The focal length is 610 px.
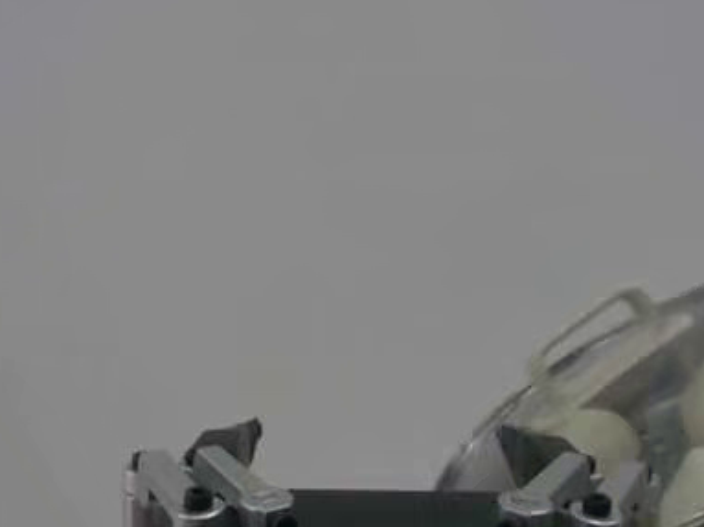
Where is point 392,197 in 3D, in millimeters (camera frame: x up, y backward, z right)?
(75, -699, 47)

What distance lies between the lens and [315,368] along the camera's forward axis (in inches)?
27.20

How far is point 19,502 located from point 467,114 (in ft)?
2.218

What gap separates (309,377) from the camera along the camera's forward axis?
0.690 metres

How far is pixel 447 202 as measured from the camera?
701 millimetres

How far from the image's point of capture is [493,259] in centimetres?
70.1

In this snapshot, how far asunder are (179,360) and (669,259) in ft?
1.914

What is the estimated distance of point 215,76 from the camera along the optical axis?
696mm

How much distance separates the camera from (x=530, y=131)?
70.5cm

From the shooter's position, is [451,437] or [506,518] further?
[451,437]

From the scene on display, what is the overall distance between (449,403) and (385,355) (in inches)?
3.69

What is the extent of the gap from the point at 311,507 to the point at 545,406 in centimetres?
35.3

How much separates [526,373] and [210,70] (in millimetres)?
504

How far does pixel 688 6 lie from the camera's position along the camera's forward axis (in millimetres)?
711

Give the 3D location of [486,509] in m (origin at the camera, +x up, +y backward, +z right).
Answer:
(-0.067, -0.163, 0.037)

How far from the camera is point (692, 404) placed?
430mm

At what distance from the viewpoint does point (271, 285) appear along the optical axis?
0.691m

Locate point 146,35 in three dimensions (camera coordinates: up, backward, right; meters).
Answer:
(0.257, -0.692, -0.232)

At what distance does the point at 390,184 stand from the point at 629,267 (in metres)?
0.298

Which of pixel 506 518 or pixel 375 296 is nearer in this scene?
pixel 506 518
